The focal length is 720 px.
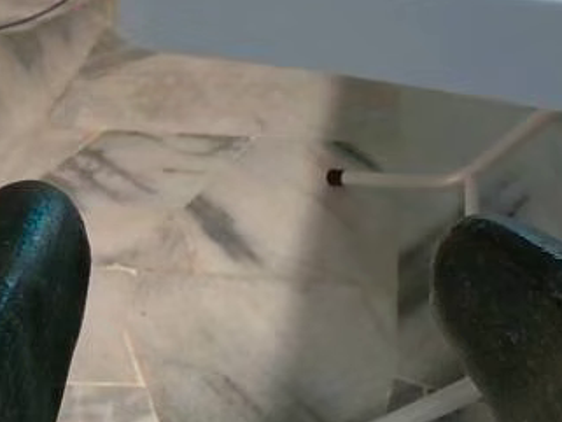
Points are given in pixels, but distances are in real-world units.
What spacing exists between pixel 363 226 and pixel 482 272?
0.992 metres

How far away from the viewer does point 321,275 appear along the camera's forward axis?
1023 mm

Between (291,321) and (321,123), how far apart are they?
1.307 feet

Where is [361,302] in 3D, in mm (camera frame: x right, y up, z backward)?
(109, -126, -997)

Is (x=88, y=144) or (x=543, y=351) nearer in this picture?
(x=543, y=351)

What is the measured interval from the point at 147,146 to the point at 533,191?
2.071 feet

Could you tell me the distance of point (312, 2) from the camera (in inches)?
9.22

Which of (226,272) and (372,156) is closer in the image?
(226,272)

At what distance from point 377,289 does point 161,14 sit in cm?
80.7

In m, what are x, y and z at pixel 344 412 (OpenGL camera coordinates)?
(0.077, -0.252, -0.900)

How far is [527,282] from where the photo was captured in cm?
8.6

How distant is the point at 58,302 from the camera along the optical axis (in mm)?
87

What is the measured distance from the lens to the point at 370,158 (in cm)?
117.7

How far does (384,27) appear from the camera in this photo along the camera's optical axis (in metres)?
0.236

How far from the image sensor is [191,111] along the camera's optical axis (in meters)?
1.244

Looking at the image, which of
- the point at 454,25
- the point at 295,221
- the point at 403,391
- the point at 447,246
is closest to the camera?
the point at 447,246

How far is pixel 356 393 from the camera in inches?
36.03

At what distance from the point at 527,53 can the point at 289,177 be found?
915 mm

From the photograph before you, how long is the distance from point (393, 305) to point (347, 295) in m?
0.063

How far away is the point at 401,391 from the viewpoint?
92.0 cm

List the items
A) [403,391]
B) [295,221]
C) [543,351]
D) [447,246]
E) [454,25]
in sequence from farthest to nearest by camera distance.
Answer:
1. [295,221]
2. [403,391]
3. [454,25]
4. [447,246]
5. [543,351]

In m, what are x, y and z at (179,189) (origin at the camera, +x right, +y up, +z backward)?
(-0.163, 0.033, -1.122)

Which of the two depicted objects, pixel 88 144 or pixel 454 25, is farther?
pixel 88 144
